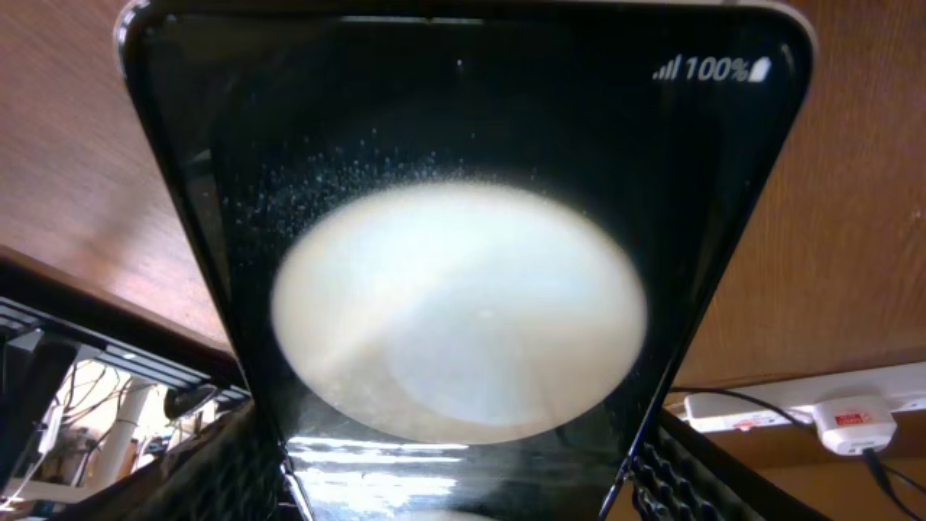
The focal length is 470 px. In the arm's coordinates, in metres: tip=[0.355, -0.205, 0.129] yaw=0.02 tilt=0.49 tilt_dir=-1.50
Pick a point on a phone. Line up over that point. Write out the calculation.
Phone: at (596, 110)
Going straight down, the gripper lands at: (459, 427)
Offset right in the image ≈ 0.015 m
Offset up in the image ≈ 0.064 m
Image right, in the arm's axes = (cos(yaw), sin(yaw)) = (cos(0.02), sin(0.02)) = (1.000, 0.020)
Image up, in the arm's axes = (-sin(yaw), cos(yaw)) = (-0.020, 1.000)
Move = offset right * image right + offset up * image up = 0.015 * (1.000, 0.020) + 0.064 * (-0.020, 1.000) = (0.014, 0.064) m
New position = tip + move = (0.355, -0.205) + (0.014, 0.064) = (0.369, -0.141) m
Distance to move = sqrt(0.014^2 + 0.064^2) = 0.066 m
Lined up to begin with (within 0.02 m)? 0.066 >= 0.02, so no
